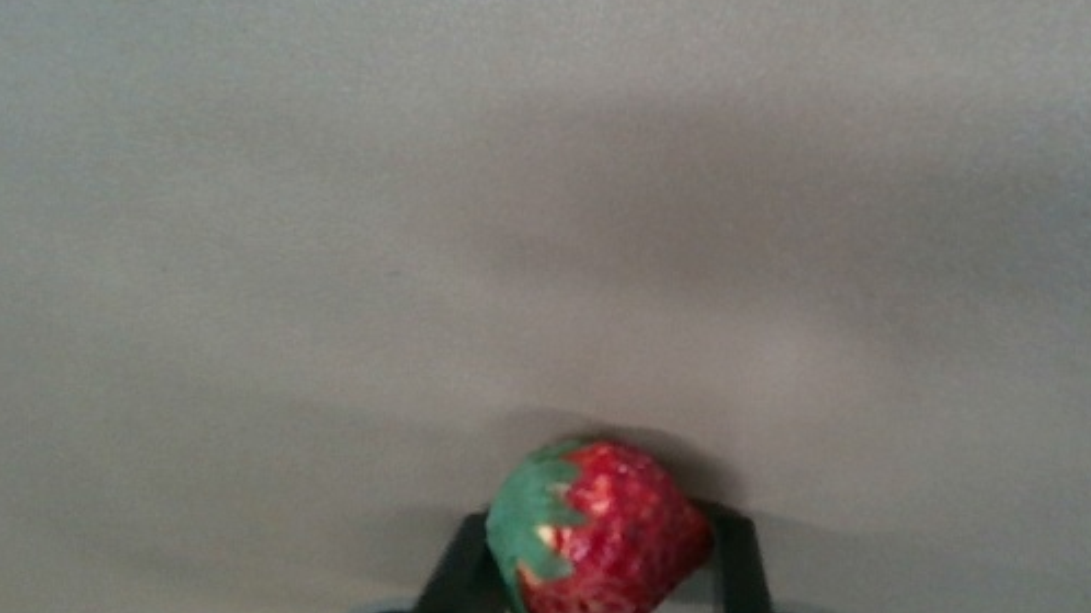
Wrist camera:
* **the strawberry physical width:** 3.4 centimeters.
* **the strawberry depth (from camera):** 13.4 centimeters.
